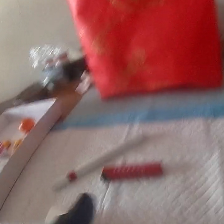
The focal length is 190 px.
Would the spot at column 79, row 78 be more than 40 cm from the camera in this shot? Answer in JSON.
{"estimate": true}
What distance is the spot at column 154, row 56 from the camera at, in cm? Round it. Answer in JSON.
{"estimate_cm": 32}
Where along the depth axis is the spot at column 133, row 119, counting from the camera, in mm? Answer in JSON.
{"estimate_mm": 339}
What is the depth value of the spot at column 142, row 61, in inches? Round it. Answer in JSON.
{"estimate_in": 13}
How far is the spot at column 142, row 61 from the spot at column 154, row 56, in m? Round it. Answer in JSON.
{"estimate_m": 0.02}
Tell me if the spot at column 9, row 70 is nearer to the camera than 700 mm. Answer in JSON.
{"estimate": false}
